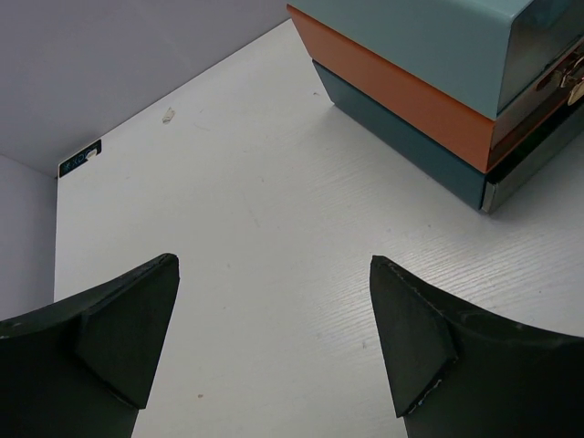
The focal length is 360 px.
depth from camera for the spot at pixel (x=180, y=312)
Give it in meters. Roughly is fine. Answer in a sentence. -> The spot at pixel (x=180, y=312) is at a depth of 0.46 m.
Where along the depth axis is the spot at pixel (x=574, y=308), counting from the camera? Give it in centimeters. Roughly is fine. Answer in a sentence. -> The camera is separated from the spot at pixel (x=574, y=308) by 30 cm.
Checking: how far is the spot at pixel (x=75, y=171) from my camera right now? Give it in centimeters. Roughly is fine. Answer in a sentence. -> Looking through the camera, the spot at pixel (x=75, y=171) is about 67 cm away.
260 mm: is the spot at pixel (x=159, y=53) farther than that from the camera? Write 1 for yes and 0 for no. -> 1
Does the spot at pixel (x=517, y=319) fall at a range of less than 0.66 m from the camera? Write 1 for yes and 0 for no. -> 1
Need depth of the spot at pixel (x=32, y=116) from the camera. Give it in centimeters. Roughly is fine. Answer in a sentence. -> Relative to the camera, the spot at pixel (x=32, y=116) sits at a depth of 60 cm.
